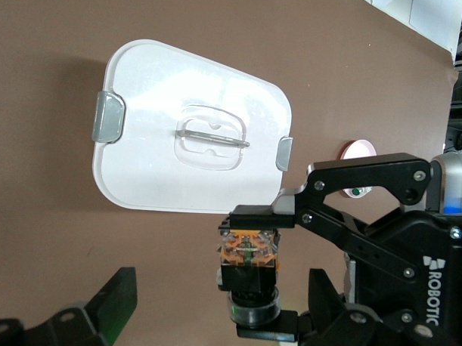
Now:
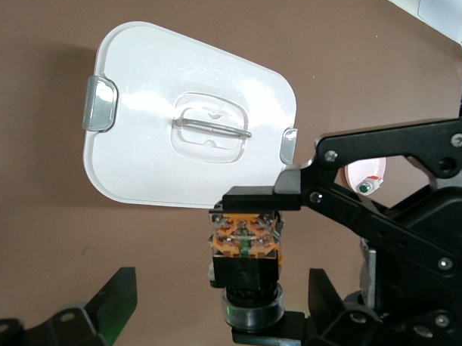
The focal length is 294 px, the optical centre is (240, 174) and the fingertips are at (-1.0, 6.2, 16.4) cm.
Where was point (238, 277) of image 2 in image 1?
[242, 282]
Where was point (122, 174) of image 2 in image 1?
[128, 183]
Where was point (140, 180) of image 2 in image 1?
[145, 188]
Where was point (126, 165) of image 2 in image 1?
[133, 174]
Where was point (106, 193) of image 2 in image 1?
[114, 199]
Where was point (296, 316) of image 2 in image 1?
[290, 314]
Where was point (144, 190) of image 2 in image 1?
[148, 197]
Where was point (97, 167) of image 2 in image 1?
[106, 176]
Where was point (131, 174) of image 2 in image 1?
[137, 182]
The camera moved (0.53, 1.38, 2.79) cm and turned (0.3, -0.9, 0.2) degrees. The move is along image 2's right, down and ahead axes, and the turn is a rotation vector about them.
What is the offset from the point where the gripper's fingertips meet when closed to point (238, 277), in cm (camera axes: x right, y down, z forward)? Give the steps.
In image 1: (242, 282)
Lens distortion: small
With the camera's turn undone = (242, 282) rotated by (-0.3, 0.9, -0.2) degrees = (247, 284)
Shift in x = 247 - 238 = 9 px, too small to triangulate
Depth by eye: about 14.0 cm
Right of the camera = (x - centre x) * depth / focal length = (238 - 240) * 14.0 / 294 = -0.1 cm
Down from the camera = (y - centre y) * depth / focal length = (277 - 174) * 14.0 / 294 = 4.9 cm
From the fingertips = (right, down, depth) - fingertips = (-0.1, 4.9, 14.0) - (-1.0, 6.2, 16.4) = (0.9, -1.3, -2.4) cm
Would closing now pinch that exact spot? maybe
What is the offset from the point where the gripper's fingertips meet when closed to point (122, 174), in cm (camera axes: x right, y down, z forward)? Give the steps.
In image 1: (128, 183)
Lens distortion: small, but the parallax is too slight for a reliable depth
Depth by eye: about 37.5 cm
Right of the camera: about -15.2 cm
Down from the camera: about 0.1 cm
From the fingertips = (right, down, depth) - fingertips = (-15.2, 0.1, 37.5) - (-1.0, 6.2, 16.4) = (-14.2, -6.1, 21.1) cm
Would closing now pinch that exact spot? no
